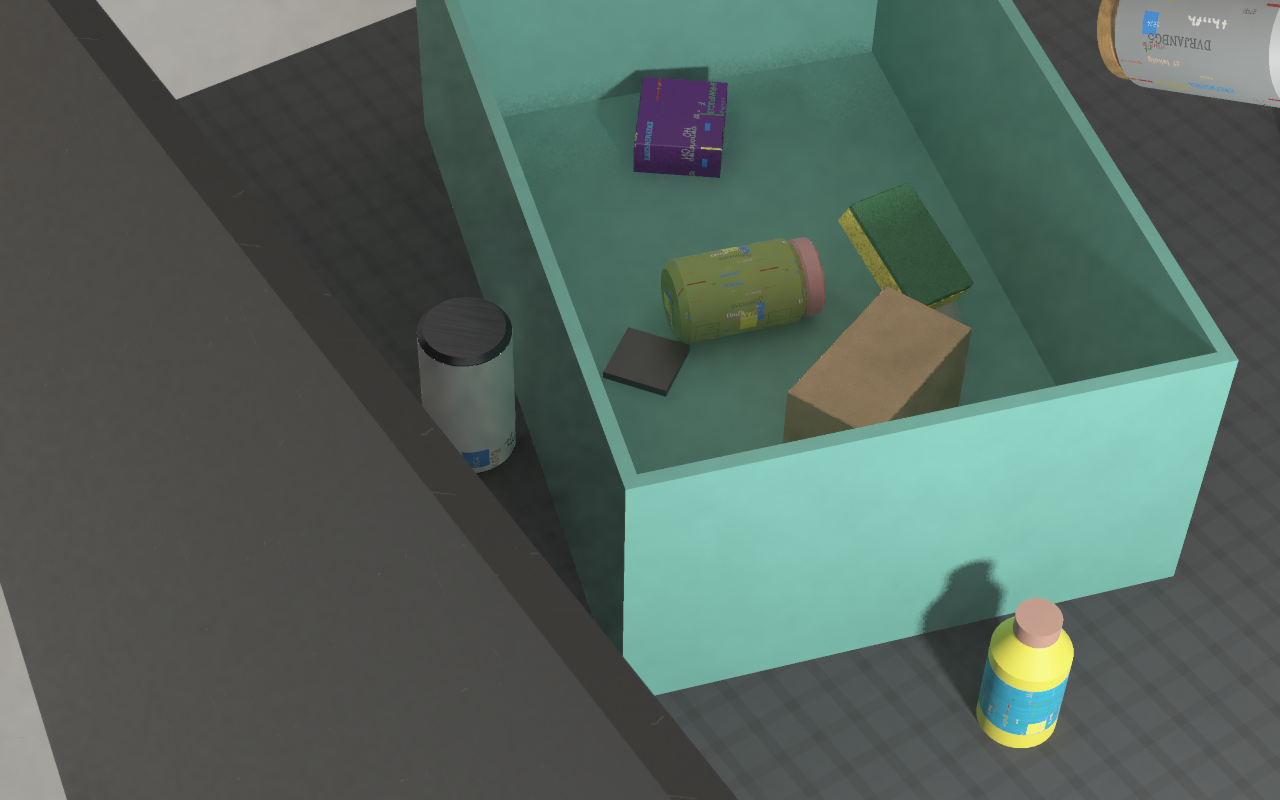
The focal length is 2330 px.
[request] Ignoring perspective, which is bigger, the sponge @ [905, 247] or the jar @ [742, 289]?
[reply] The jar
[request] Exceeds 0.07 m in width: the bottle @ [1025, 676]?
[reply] No
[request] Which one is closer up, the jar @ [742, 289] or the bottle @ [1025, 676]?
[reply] The bottle
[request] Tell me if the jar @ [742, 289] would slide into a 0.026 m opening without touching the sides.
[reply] No
